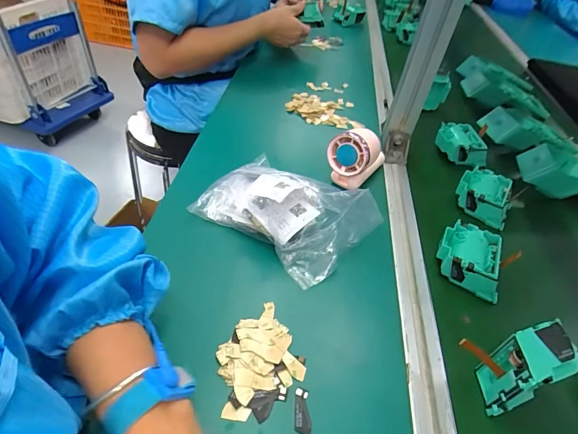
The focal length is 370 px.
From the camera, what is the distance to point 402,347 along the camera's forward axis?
14.19 inches

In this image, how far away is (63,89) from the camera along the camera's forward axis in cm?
164.0

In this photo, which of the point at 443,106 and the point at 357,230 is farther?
the point at 443,106

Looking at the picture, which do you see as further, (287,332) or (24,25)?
(24,25)

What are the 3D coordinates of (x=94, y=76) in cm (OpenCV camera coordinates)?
(-88.7, -63.8, 167.8)

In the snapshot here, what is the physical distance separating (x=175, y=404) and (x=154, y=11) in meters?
0.592

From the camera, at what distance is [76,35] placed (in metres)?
1.565

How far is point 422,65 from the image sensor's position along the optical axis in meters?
0.544

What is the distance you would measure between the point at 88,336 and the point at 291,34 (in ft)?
2.328

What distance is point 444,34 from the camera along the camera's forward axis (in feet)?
1.692

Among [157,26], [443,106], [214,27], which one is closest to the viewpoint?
[157,26]

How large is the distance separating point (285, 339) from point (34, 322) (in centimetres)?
20.2

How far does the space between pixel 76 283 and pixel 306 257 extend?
0.750ft

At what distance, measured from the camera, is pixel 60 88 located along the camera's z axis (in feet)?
5.366

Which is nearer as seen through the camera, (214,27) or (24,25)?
(214,27)

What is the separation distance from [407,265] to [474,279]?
0.240 ft

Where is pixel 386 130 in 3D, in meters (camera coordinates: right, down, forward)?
(0.163, -0.145, 0.613)

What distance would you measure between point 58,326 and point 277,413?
182mm

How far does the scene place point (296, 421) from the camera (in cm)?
30.4

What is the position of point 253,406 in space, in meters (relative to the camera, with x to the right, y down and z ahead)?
(-0.030, 0.159, 0.307)

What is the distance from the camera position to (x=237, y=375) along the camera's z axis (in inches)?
12.63

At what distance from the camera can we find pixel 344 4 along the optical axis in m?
1.104

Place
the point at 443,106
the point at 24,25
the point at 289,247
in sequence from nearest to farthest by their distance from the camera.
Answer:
1. the point at 289,247
2. the point at 443,106
3. the point at 24,25
